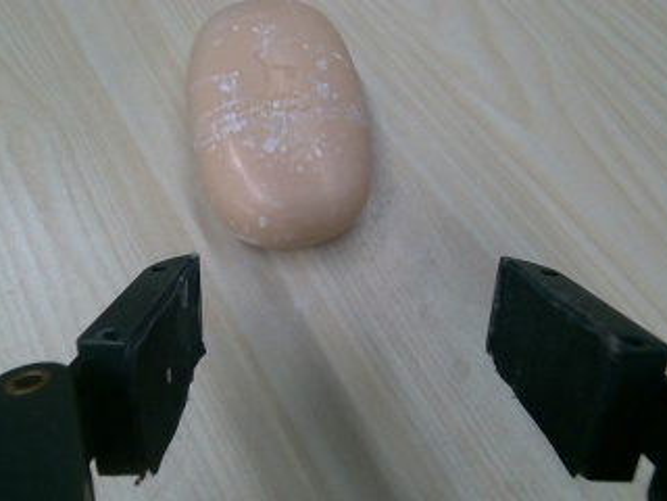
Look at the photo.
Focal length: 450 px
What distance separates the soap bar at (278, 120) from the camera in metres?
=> About 0.136 metres.
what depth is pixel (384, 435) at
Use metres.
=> About 0.139 metres.
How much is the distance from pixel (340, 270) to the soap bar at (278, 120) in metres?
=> About 0.052 metres.
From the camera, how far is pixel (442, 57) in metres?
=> About 0.183 metres.
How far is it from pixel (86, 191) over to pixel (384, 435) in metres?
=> About 0.128 metres.
